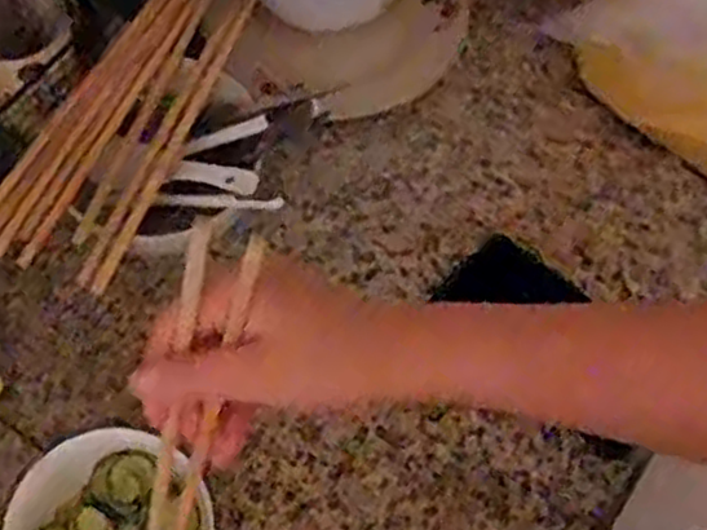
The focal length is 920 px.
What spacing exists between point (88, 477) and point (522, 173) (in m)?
0.376

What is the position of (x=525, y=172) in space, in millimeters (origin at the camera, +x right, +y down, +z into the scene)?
(125, -65, 687)

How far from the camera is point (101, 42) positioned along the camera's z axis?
0.629 meters

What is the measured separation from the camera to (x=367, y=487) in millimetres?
565

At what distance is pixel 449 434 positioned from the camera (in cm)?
58.4

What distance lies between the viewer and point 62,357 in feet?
1.975

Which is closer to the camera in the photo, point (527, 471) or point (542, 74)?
point (527, 471)

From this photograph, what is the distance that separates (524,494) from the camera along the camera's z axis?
22.43 inches

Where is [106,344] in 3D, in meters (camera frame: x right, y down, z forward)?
(-0.165, 0.054, 0.601)

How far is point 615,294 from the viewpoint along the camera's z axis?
0.642 metres

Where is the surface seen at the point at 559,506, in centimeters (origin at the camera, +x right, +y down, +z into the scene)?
(12.8, 15.2, 56.9)

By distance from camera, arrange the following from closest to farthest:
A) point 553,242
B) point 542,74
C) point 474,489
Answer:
1. point 474,489
2. point 553,242
3. point 542,74

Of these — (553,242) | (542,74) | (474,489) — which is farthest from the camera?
(542,74)

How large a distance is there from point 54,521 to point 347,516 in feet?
0.573

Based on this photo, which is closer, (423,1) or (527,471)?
(527,471)

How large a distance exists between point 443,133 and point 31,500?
394 mm

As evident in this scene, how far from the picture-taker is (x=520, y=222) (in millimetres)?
667

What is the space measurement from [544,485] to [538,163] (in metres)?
0.243

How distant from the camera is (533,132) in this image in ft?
2.325

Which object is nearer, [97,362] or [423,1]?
[97,362]

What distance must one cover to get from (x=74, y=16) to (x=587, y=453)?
440 millimetres

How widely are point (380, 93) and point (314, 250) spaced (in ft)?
0.448

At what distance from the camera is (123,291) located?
605 millimetres
